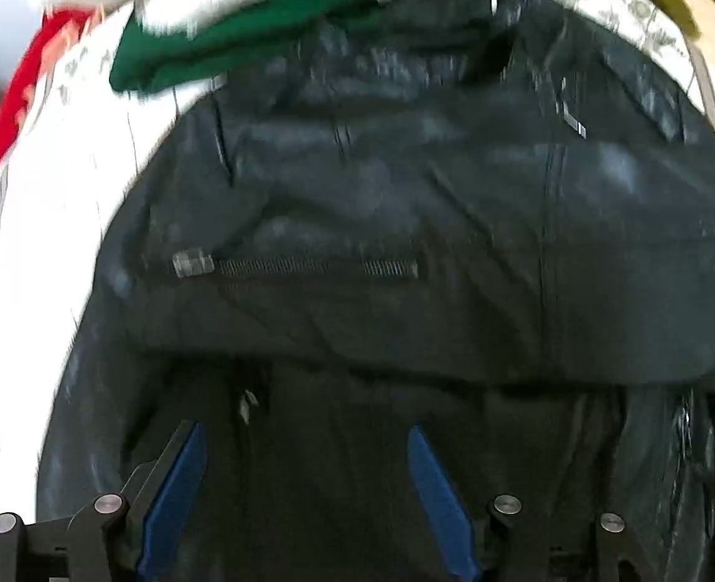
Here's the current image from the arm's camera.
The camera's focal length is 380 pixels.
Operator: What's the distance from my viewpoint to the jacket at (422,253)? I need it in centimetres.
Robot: ~22.8 cm
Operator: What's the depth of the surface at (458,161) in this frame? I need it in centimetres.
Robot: ~23.2 cm
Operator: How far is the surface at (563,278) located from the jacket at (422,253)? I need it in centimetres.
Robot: ~8.9 cm
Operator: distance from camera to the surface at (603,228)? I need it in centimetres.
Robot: ~20.3 cm
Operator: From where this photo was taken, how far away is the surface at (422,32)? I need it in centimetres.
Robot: ~25.0 cm
